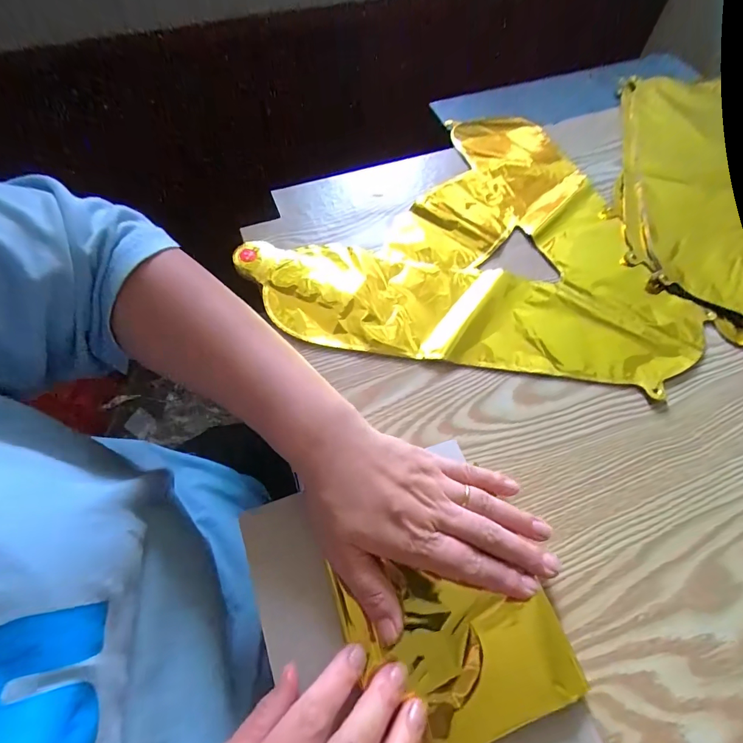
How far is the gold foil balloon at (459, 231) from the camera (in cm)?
40.5
